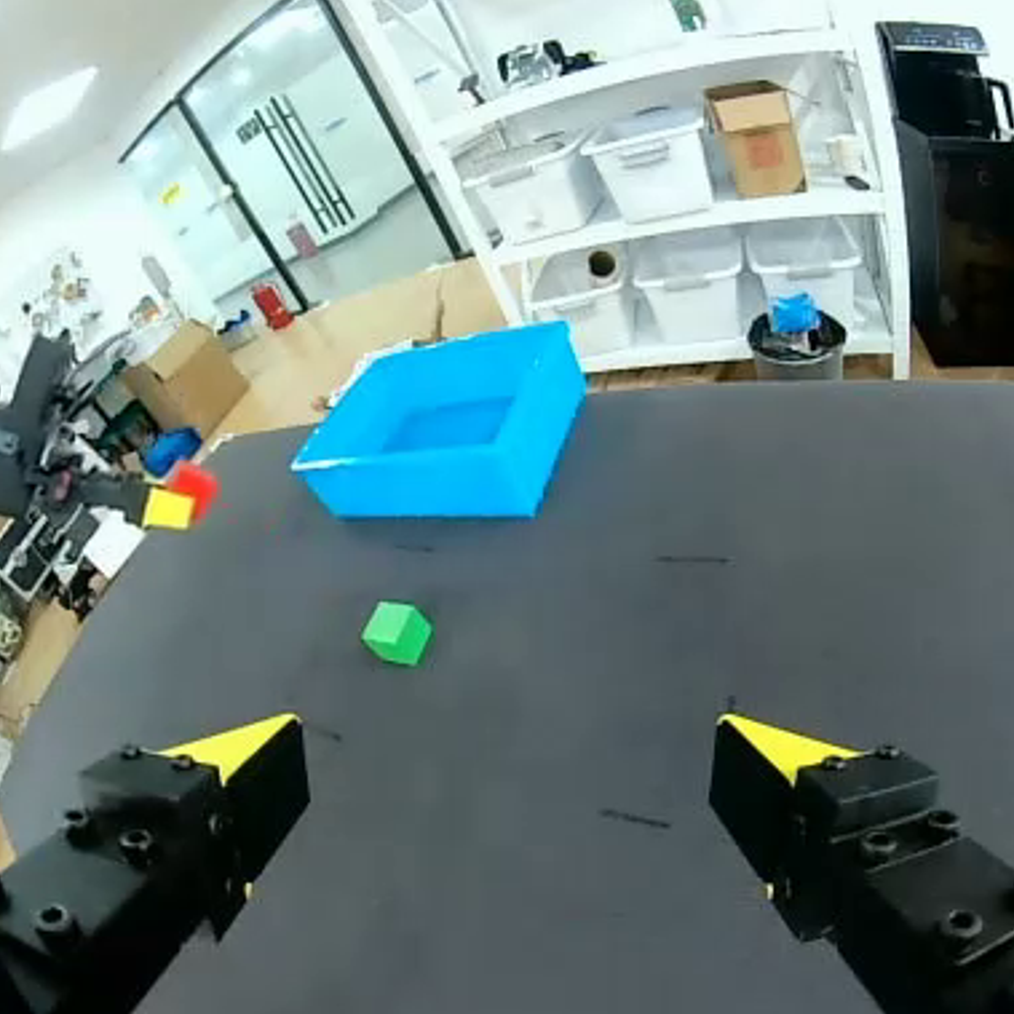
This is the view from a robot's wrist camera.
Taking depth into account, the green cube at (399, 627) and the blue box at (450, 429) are 0.25 m apart.
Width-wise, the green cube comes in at 0.04 m.
